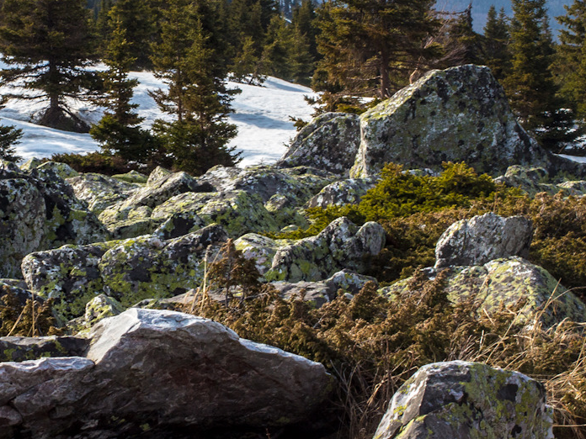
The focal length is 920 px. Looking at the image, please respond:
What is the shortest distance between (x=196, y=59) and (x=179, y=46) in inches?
231

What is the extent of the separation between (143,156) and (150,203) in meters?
14.6

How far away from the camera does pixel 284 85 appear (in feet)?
187

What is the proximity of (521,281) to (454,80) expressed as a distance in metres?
11.3

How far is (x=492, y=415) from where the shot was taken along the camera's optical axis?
3880mm

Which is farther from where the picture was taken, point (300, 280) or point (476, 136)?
point (476, 136)

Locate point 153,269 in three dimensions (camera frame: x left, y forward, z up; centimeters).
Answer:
(114, 746, -41)

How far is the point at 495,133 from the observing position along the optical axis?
60.0 ft

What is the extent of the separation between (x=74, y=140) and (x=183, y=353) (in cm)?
2728

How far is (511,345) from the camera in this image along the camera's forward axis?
610 cm

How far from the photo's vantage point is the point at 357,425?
17.0ft

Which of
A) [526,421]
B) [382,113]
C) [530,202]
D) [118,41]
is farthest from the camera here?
[118,41]

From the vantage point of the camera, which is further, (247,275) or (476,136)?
(476,136)

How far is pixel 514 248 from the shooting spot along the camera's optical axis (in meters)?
9.00

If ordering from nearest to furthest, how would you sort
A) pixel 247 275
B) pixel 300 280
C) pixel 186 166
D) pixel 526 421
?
pixel 526 421, pixel 247 275, pixel 300 280, pixel 186 166

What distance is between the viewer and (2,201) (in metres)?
8.35

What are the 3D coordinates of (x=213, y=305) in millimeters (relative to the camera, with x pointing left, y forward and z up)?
(522, 5963, -555)

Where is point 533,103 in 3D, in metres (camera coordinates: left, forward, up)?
(-10.56, 43.86, 5.31)

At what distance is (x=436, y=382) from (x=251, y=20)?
67150mm

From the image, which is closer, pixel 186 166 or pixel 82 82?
pixel 186 166

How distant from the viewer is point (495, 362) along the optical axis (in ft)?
19.1

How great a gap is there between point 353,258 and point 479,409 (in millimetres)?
5235

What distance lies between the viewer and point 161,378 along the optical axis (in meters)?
4.46
